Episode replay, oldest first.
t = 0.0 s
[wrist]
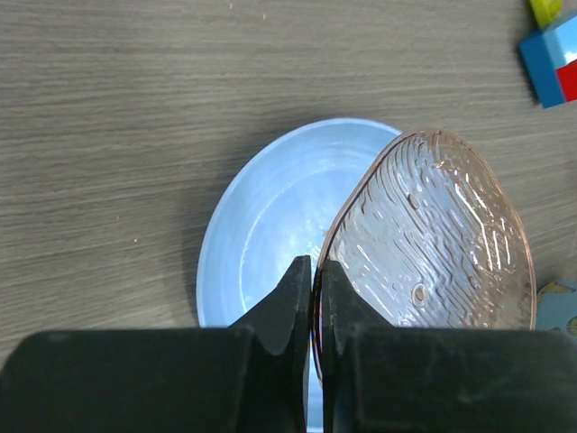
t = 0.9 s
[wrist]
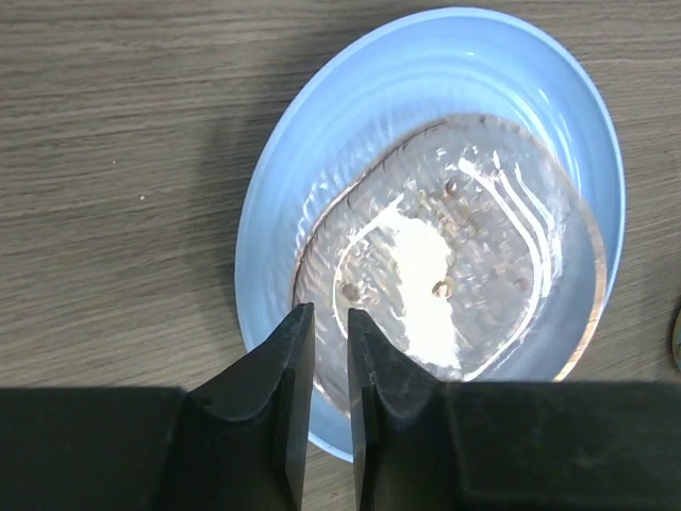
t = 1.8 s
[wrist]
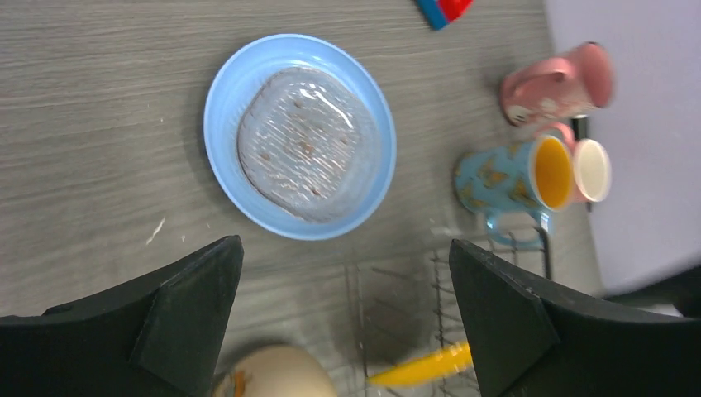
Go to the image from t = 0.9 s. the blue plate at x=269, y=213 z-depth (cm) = 16.6
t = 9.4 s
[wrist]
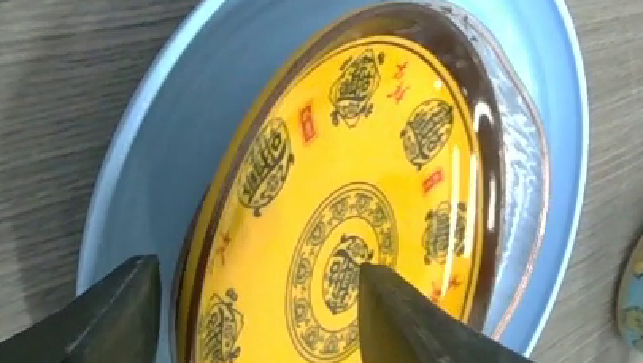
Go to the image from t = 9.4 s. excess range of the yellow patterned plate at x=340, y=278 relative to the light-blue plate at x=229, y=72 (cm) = 3.9
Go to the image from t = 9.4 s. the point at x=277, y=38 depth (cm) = 17.3
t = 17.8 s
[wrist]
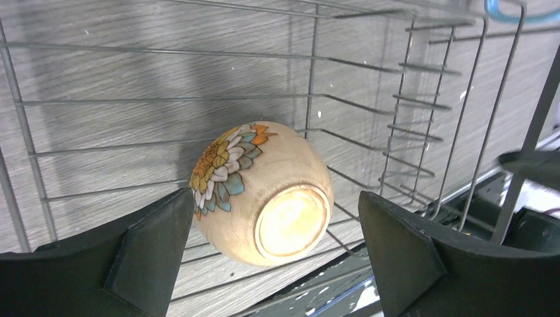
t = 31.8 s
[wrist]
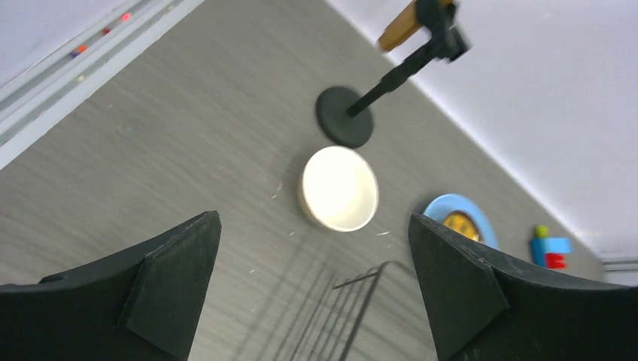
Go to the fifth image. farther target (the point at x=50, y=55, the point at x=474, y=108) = point at x=474, y=108
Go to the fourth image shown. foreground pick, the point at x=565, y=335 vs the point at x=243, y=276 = point at x=243, y=276
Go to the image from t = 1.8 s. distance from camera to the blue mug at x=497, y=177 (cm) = 41.5
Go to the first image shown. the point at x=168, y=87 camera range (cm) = 22.5
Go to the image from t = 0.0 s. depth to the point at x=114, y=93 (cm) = 21.5
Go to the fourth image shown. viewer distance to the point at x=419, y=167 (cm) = 21.6
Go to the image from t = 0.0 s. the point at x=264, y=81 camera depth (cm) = 24.6
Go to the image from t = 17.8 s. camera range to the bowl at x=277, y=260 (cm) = 19.5
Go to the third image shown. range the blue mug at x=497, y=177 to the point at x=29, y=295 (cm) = 44.5
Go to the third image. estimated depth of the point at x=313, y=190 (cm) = 37.2
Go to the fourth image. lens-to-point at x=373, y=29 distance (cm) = 17.5
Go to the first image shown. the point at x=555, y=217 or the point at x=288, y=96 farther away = point at x=555, y=217
